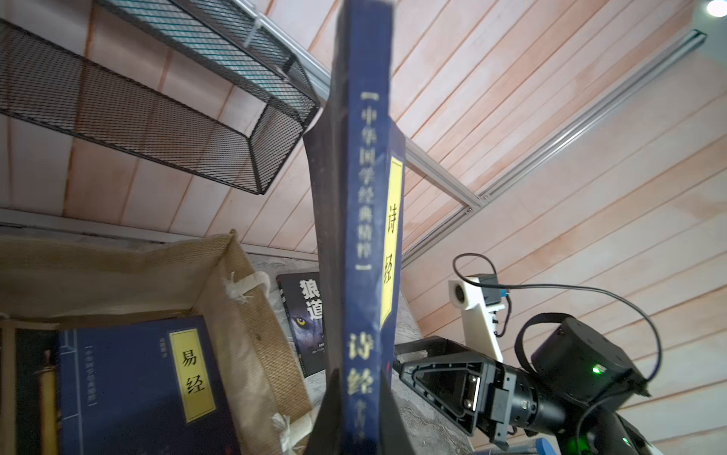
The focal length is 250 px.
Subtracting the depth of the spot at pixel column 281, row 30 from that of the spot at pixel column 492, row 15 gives 11.9 cm.
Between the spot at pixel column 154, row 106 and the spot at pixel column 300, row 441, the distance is 39.9 cm.
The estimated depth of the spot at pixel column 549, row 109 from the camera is 64.7 cm.
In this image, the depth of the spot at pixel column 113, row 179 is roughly 37.7 cm.
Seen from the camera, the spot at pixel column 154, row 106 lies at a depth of 32.6 cm.
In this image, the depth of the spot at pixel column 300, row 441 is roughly 22.1 cm.
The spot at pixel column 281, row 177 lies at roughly 50.2 cm from the camera.
